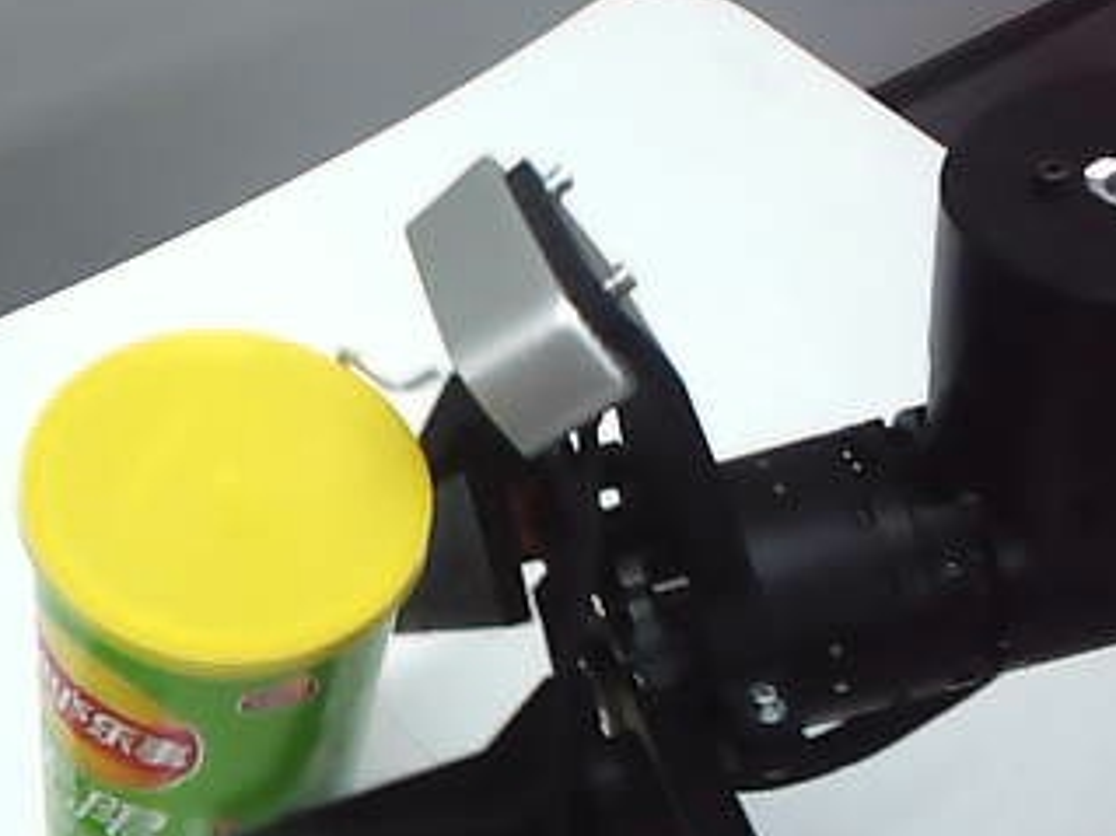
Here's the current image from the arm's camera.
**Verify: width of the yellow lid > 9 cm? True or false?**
false

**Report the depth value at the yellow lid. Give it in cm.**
The yellow lid appears at a camera distance of 26.7 cm.

